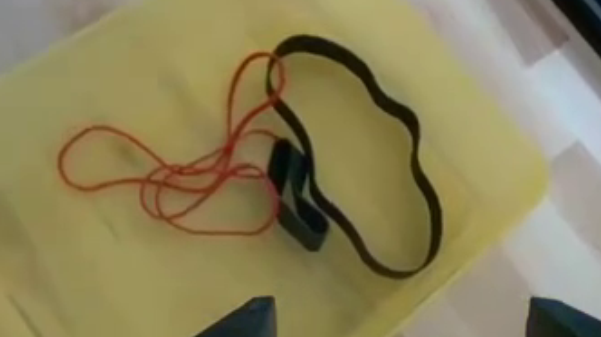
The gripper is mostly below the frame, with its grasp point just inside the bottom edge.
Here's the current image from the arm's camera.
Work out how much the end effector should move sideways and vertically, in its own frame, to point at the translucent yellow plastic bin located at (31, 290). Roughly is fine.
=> Left: 168 mm / down: 71 mm.
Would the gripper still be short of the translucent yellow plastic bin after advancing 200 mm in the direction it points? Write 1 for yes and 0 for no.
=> 0
